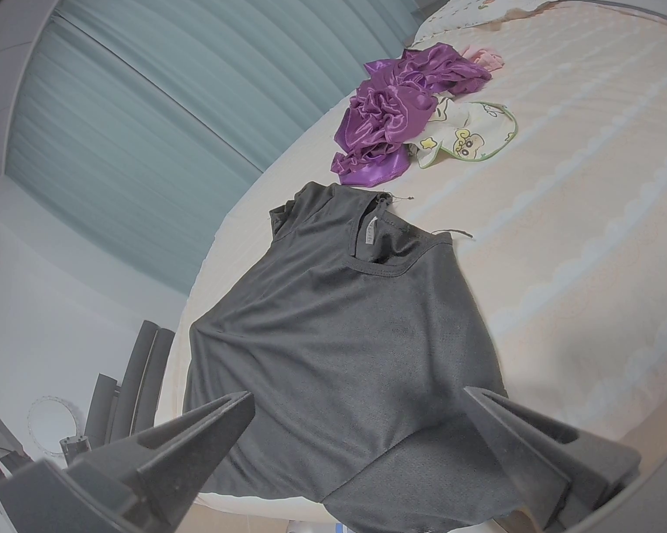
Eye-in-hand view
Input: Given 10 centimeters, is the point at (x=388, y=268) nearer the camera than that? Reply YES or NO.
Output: NO
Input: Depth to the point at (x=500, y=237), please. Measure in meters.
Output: Somewhere near 0.158 meters.
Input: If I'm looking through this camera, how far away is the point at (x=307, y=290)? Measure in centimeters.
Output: Looks like 29.1 centimeters.
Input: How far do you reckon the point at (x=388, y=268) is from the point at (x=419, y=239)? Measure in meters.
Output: Approximately 0.041 meters.
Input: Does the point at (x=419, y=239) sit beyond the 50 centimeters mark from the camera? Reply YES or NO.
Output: NO
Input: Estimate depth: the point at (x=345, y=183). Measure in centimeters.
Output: It's about 38.8 centimeters away.
